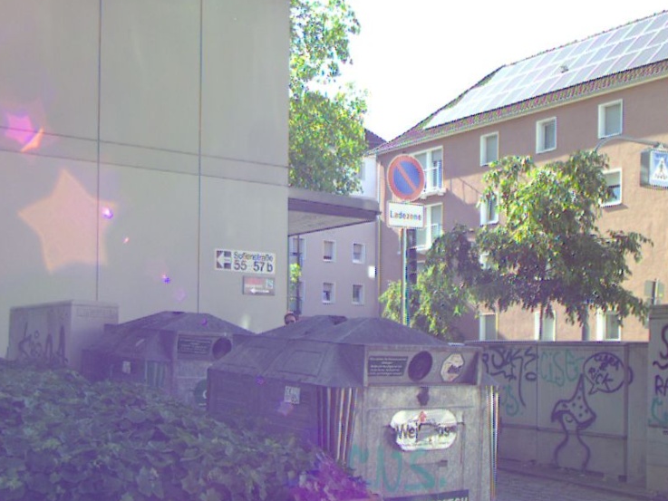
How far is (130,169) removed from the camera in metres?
13.0

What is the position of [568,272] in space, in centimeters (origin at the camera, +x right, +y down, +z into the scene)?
(434, 43, 1741)

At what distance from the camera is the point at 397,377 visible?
18.3ft

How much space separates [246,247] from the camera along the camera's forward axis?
14216 millimetres

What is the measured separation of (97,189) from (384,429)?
827 centimetres

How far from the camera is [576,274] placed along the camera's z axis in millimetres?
17321

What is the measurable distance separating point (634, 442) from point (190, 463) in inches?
273

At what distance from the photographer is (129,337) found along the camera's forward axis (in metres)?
7.66

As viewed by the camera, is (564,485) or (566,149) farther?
(566,149)

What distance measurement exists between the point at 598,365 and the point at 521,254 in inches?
310

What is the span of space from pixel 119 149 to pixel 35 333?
4.38 meters

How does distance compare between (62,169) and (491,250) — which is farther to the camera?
(491,250)

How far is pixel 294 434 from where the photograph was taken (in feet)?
16.6

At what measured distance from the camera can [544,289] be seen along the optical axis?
17441 mm

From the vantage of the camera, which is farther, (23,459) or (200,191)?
(200,191)

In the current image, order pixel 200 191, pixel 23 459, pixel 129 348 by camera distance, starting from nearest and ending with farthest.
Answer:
pixel 23 459, pixel 129 348, pixel 200 191

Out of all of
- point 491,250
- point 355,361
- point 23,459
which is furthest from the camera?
point 491,250

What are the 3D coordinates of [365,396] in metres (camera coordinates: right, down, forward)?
(0.18, 0.84, 5.31)

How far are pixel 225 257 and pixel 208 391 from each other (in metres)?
7.79

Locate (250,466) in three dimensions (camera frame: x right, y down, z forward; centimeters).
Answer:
(-41, 100, 422)

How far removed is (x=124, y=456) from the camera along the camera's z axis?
3918 millimetres

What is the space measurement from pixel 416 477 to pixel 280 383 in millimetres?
1025

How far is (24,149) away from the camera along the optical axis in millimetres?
12010
